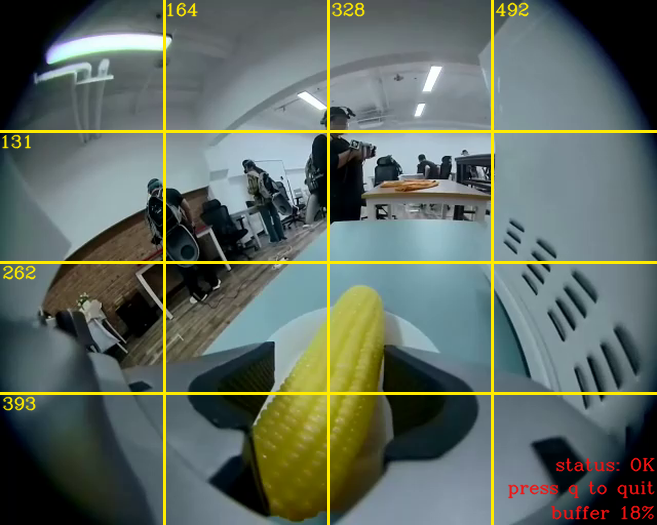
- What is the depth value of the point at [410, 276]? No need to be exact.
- roughly 22 cm
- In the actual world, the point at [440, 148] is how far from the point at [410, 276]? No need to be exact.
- roughly 641 cm
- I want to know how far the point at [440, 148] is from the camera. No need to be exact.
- roughly 371 cm
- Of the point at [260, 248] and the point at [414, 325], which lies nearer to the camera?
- the point at [414, 325]
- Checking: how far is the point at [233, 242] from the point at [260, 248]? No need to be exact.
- roughly 53 cm
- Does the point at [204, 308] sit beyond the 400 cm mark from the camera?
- nope
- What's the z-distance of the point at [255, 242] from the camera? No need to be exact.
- roughly 301 cm
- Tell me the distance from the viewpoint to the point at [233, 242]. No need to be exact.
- roughly 230 cm
